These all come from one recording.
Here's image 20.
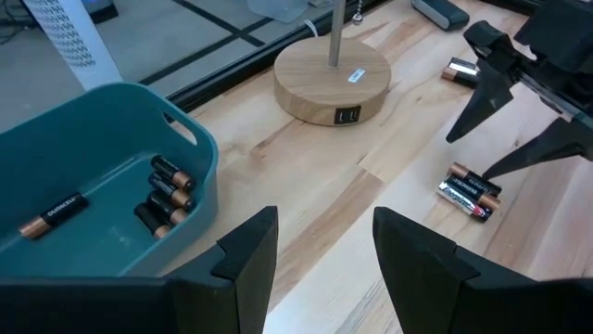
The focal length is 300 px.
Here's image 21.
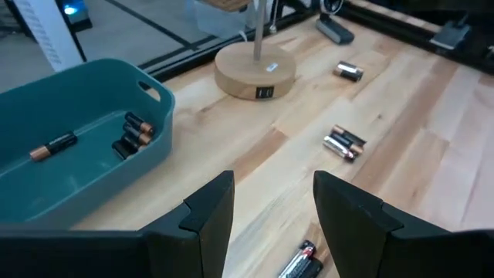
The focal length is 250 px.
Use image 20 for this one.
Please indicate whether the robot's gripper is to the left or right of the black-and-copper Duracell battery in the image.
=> Right.
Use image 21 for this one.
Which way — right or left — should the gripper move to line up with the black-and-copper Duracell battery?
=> Left.
